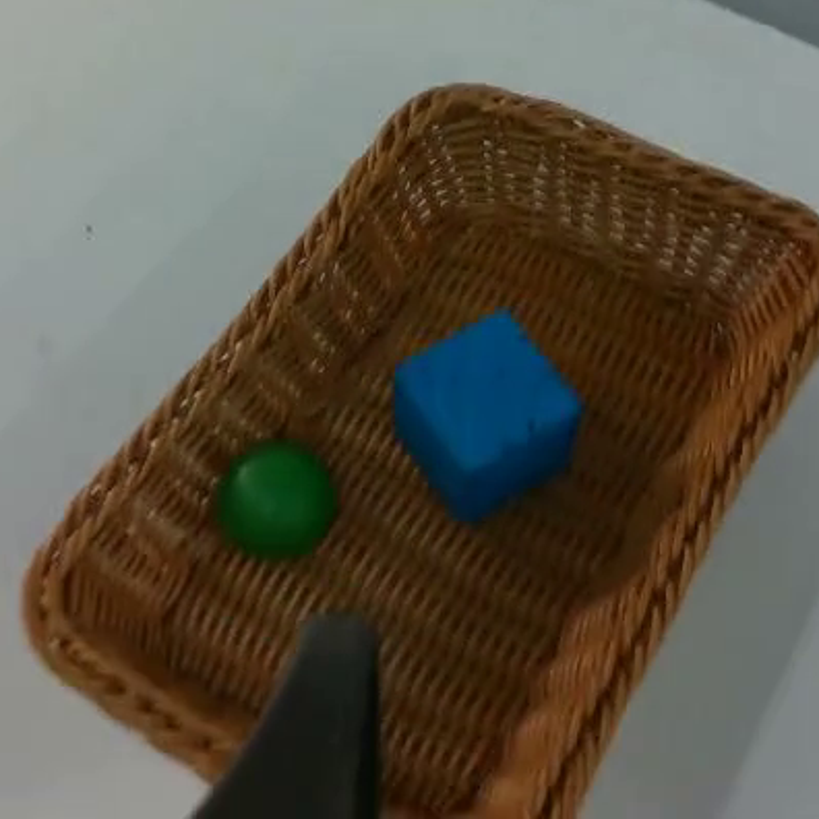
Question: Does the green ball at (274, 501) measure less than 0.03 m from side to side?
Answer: no

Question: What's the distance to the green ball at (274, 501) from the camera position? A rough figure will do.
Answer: It's roughly 45 cm from the lens.

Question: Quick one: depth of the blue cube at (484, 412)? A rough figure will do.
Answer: About 45 cm.

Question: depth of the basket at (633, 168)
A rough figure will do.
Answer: Somewhere near 51 cm.

